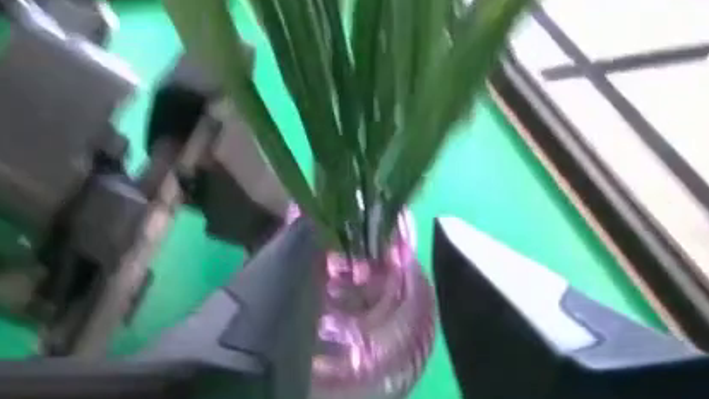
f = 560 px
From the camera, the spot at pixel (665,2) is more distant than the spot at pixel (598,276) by 1.83 m.
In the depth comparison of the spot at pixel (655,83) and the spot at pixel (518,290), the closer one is the spot at pixel (518,290).
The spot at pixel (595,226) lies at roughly 0.32 m from the camera.
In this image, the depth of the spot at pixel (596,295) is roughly 0.29 m.
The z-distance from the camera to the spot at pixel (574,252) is 0.31 m.
